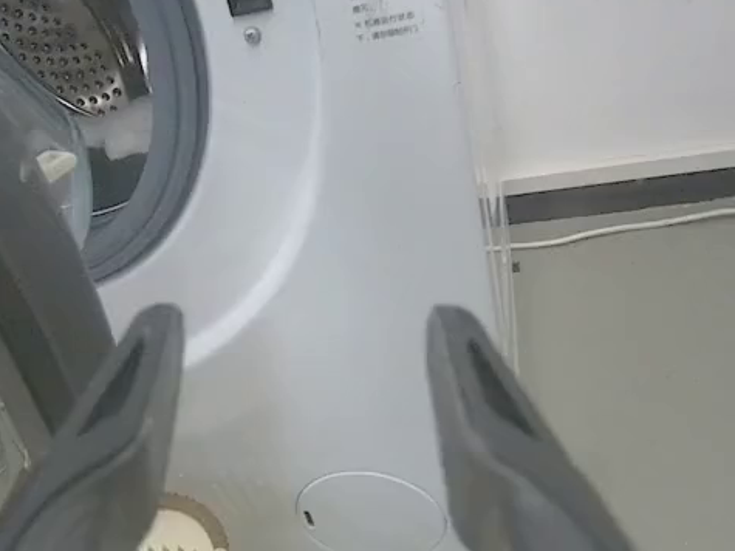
Prompt: Can you tell how far the spot at (567, 415) is from the camera?
Response: Maybe 75.6 cm.

Prompt: Tell me the distance from the viewpoint to the spot at (294, 533).
Response: Approximately 60.5 cm.

Prompt: How far is the spot at (551, 118) from me, looking through this camera?
Response: Maybe 95.6 cm.

Prompt: Find the depth of the spot at (729, 13).
Response: It's about 86.3 cm away.

Prompt: From this vantage point, how far off is the spot at (166, 121)?
Response: Looks like 42.4 cm.

